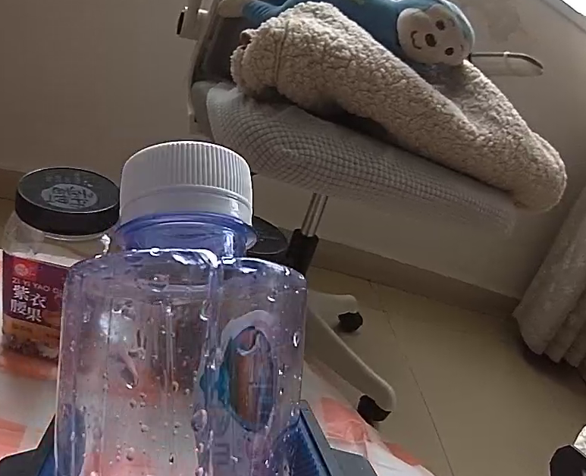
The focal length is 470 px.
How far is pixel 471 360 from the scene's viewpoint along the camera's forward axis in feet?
4.155

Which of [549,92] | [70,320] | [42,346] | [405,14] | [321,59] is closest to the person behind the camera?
[70,320]

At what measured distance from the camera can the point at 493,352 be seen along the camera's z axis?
136.2 centimetres

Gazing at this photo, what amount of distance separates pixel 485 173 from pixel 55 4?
107.8cm

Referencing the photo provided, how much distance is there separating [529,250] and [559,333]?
32.0 centimetres

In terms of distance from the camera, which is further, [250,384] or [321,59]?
[321,59]

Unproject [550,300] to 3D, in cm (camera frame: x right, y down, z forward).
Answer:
(84.9, 16.6, 134.4)

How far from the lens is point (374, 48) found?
523 millimetres

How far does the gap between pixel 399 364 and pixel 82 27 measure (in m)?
1.172

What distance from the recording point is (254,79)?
517mm

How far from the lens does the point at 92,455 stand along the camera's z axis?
3.24 inches

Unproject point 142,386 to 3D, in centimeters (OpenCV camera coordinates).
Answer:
(-3.0, 3.0, 8.8)

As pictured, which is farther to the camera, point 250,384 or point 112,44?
point 112,44

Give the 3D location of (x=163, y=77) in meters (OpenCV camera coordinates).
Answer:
(-0.320, -0.430, 1.149)

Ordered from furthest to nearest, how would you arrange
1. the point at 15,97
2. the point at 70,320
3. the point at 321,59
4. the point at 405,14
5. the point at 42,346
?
1. the point at 15,97
2. the point at 405,14
3. the point at 321,59
4. the point at 42,346
5. the point at 70,320

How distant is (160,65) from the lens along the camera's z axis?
113.6 cm

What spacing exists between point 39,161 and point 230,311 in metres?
1.300

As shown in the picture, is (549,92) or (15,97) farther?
(549,92)

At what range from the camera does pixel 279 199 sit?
1360 millimetres

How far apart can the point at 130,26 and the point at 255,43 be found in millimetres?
772

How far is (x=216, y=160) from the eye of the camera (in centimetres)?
11.4

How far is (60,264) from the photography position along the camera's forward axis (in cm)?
34.6

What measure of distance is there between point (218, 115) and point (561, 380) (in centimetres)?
146.1
